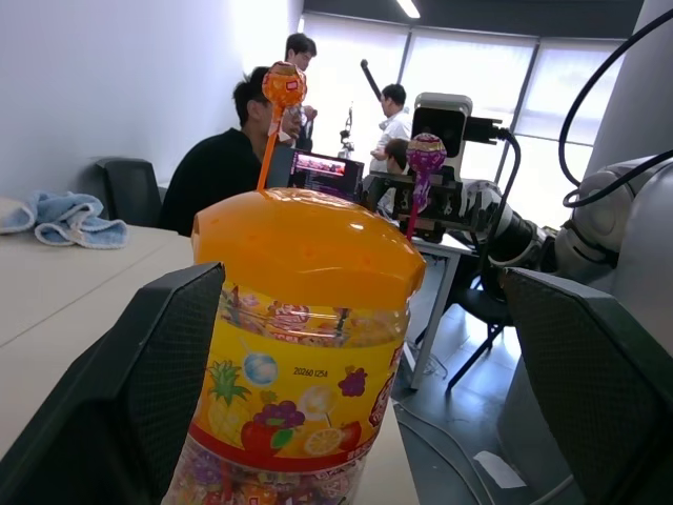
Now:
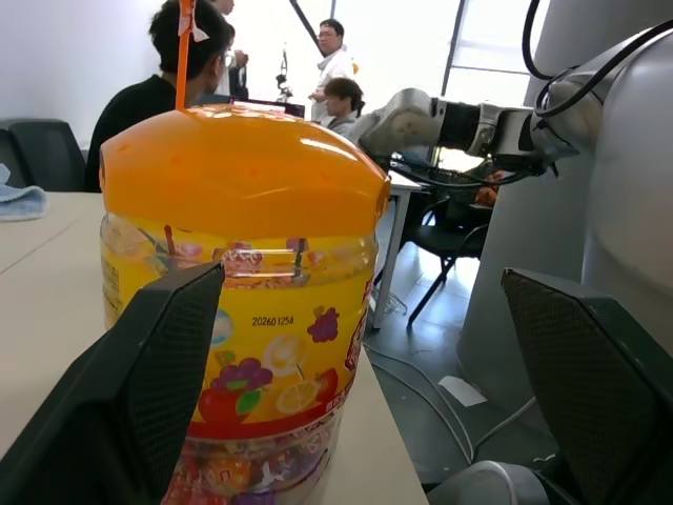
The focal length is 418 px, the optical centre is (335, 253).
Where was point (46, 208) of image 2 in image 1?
[126, 240]
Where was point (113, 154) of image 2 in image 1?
[207, 224]
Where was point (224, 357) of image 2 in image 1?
[267, 396]
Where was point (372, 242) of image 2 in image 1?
[405, 315]
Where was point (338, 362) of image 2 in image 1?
[362, 416]
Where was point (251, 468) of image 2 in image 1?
[277, 500]
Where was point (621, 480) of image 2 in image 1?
on the gripper
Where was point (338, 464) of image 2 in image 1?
out of view
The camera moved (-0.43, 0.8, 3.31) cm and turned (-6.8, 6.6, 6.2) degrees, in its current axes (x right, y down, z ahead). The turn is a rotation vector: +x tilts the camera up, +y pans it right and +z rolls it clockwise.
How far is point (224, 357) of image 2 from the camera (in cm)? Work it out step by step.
Match in image 1: (267, 396)
Lens distortion: small
Corrected for the turn = (267, 396) rotated by (6.8, -6.6, -6.2) degrees = (233, 354)
Disparity in x = 233 - 224 = 9 px, too small to triangulate
Depth ≈ 14.3 cm
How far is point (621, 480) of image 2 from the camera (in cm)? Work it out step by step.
Match in image 1: it moves with the camera, so can't triangulate
Depth ≈ 6.3 cm
